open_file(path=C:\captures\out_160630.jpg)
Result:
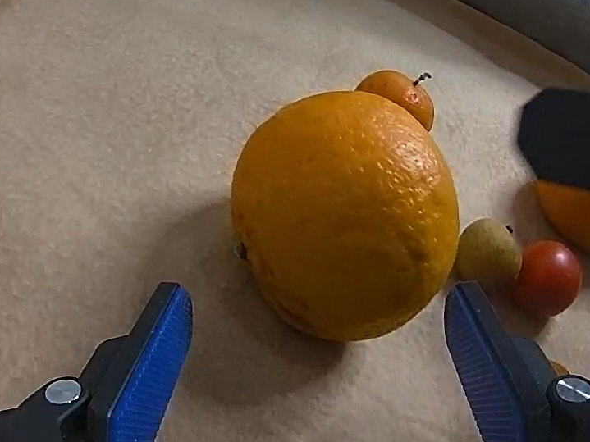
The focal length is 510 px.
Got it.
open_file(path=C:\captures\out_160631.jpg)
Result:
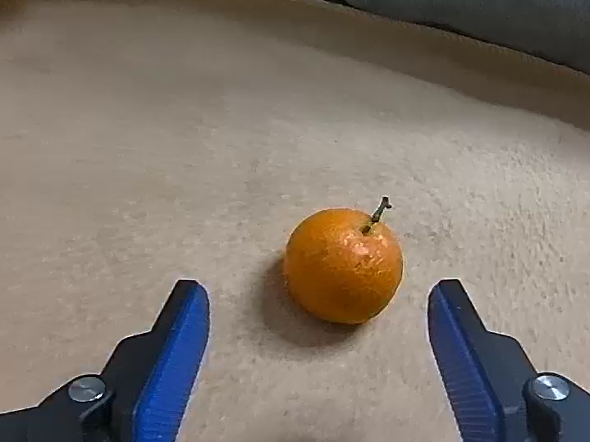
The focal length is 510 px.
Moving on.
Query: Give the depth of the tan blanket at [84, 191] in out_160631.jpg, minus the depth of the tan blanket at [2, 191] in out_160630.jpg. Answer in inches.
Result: 1.0 inches
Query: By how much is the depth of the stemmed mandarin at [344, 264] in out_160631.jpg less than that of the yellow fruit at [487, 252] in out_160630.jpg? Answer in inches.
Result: 1.8 inches
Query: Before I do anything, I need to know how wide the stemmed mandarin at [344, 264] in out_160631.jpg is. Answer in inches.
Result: 1.4 inches
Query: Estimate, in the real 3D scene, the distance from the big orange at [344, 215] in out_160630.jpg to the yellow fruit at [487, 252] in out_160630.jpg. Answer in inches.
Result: 3.5 inches
